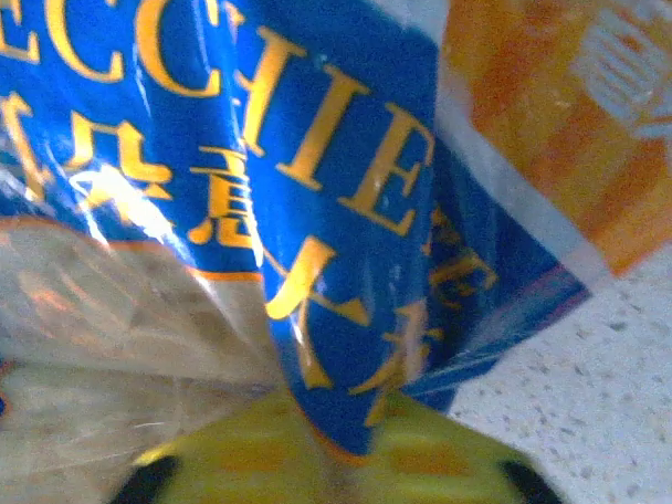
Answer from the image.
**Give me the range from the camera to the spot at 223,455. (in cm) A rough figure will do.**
roughly 6 cm

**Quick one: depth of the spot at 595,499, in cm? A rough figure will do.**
roughly 13 cm

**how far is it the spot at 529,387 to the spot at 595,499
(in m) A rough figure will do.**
roughly 0.04 m

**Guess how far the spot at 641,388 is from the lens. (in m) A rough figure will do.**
roughly 0.12 m

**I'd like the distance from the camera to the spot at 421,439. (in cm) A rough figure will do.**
roughly 7 cm

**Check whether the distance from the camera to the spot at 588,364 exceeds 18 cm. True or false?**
false

